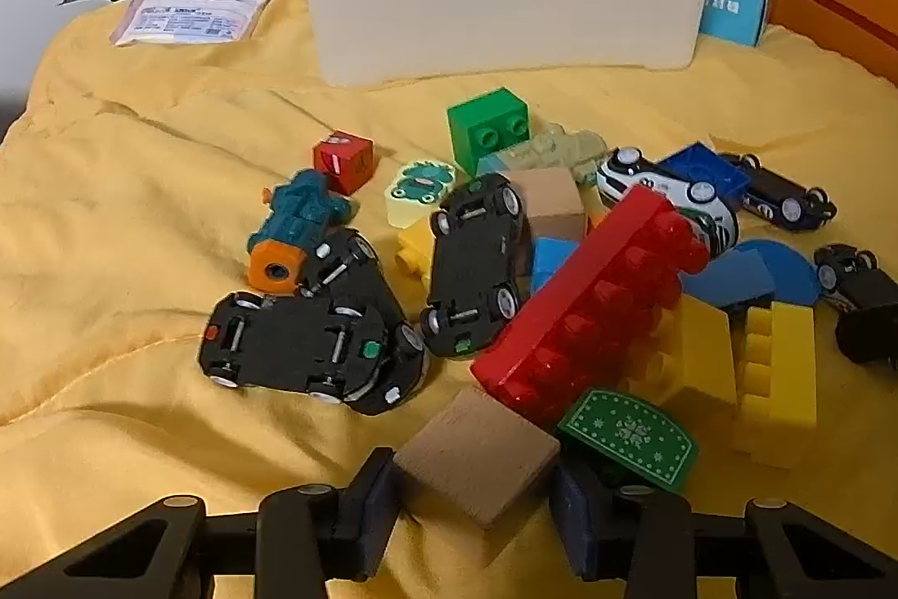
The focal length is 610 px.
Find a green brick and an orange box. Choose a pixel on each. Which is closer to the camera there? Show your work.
Green brick: at (487, 129), depth ~ 25.2 cm
Orange box: at (884, 15), depth ~ 33.5 cm
Comparison: 25.2 < 33.5
Closer to the camera: green brick
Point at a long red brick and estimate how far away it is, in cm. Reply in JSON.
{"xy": [590, 309], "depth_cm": 16.1}
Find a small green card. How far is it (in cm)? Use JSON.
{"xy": [630, 428], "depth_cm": 15.2}
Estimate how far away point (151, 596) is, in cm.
6.4
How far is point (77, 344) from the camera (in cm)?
19.3
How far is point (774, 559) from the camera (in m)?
0.075
